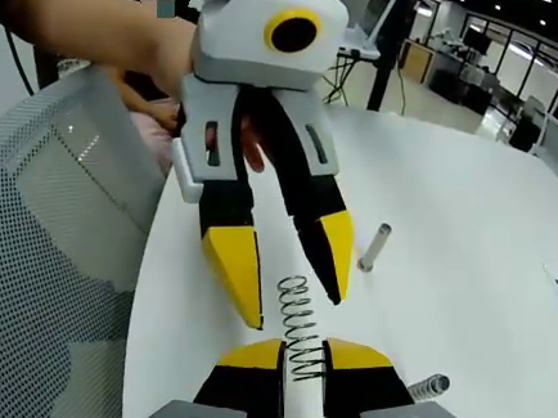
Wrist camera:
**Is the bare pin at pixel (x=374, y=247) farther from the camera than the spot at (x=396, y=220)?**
Nope

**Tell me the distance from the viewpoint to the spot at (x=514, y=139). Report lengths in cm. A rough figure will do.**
319 cm

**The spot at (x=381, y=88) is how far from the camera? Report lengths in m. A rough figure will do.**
0.62 m

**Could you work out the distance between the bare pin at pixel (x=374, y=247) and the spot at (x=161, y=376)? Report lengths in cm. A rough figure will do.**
21 cm

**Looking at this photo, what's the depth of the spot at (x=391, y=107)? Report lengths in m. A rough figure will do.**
2.96 m

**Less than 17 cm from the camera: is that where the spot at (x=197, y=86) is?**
Yep

